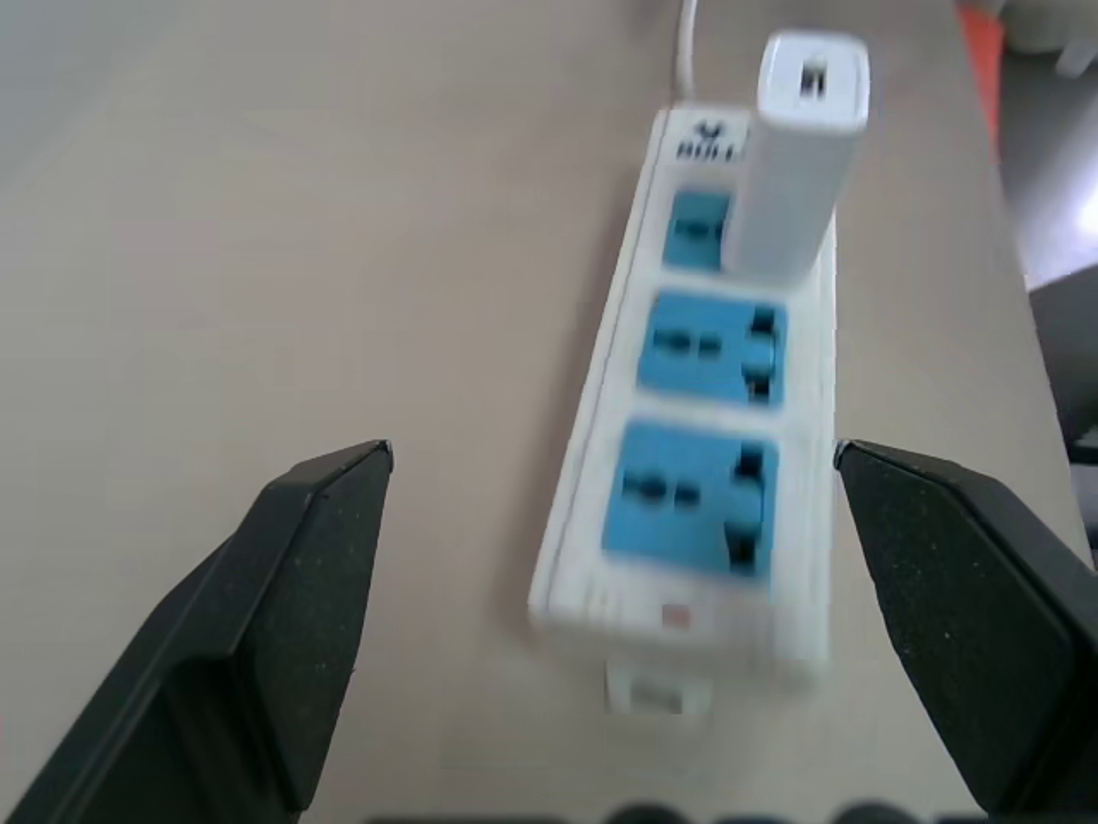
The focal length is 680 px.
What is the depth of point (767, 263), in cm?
15.3
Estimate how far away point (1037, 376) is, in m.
0.19
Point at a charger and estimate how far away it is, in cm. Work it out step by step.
Pixel: (793, 155)
Endpoints: (747, 145), (848, 167)
Apparent size = √((848 - 747)² + (167 - 145)²) = 103 px
Actual size ≈ 2.0 cm
Distance from the camera = focal length · actual size / apparent size = 680 · 2.0 / 103 = 13.2 cm
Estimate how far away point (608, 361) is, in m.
0.15
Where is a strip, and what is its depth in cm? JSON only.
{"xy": [712, 368], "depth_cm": 14.5}
